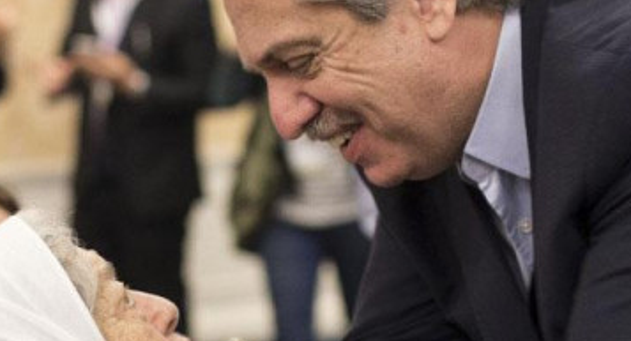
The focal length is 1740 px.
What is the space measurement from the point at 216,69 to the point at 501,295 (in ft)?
13.7

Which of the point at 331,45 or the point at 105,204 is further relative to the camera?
the point at 105,204

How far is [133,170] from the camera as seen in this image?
6255 mm

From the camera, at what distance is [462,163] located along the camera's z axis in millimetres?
1946

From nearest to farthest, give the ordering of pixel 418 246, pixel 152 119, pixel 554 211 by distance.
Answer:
pixel 554 211
pixel 418 246
pixel 152 119

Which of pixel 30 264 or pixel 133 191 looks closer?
pixel 30 264

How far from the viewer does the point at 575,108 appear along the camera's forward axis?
1746 millimetres

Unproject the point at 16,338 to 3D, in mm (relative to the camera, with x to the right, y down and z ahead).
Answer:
(-309, 174, 1816)

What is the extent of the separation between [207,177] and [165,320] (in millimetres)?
6899

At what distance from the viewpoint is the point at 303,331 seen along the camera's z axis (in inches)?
233

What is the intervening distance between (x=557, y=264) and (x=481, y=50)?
25 cm

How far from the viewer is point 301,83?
1.86 metres

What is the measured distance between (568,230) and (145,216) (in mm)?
4536

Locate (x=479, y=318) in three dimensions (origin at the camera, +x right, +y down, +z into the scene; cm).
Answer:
(20, 18, 208)

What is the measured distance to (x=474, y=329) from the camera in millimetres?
2209

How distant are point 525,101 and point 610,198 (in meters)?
0.16

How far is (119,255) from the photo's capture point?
247 inches

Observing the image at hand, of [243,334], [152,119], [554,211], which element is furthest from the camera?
[243,334]

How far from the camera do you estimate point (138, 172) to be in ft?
20.5

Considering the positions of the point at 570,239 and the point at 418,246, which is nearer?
the point at 570,239

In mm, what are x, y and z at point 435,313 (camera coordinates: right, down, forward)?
(161, 192, 2330)

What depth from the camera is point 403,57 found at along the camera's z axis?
1832mm

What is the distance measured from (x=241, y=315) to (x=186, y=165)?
2698 millimetres
